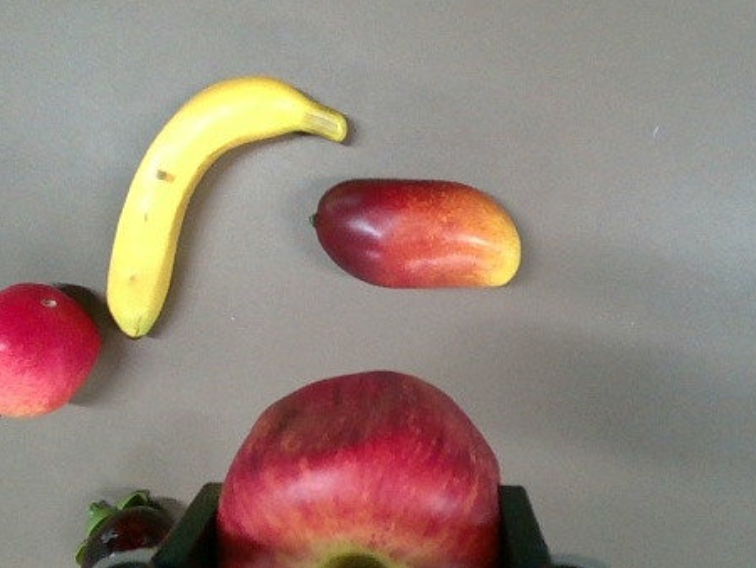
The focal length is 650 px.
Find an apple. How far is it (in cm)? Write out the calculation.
Pixel: (358, 501)
Edges: (219, 531), (498, 525)
Apparent span = sqrt((498 - 219)**2 + (531 - 525)**2) = 279 px
Real span ~ 6.1 cm
Distance = focal length * real span / apparent span = 650 * 6.1 / 279 = 14.2 cm
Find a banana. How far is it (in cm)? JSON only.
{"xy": [236, 113], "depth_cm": 38.2}
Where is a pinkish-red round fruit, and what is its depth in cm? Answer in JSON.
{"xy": [26, 350], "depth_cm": 36.7}
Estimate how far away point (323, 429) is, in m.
0.14
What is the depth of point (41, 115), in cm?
41.5
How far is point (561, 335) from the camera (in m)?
0.42
